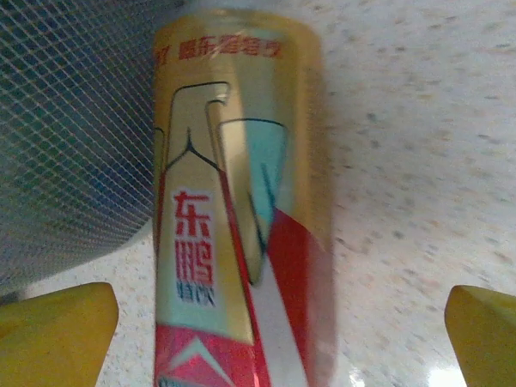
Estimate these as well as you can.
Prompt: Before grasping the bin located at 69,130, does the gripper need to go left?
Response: Yes

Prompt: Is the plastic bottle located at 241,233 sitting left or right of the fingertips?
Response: Left

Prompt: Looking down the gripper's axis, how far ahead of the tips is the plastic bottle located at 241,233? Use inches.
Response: 0.6 inches

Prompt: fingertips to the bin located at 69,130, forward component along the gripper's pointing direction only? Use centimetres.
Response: 3.7 centimetres

